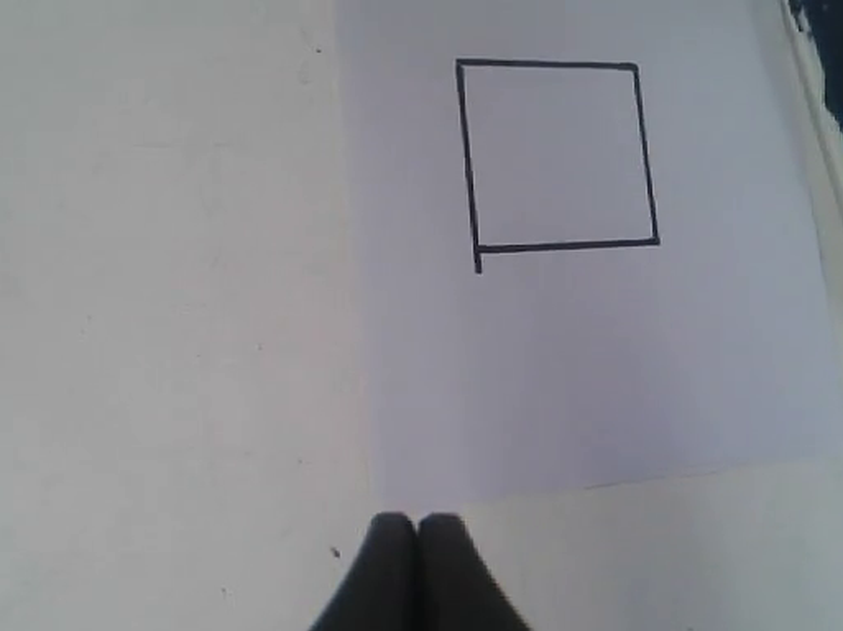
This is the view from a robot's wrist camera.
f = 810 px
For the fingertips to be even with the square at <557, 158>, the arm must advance 9 inches.
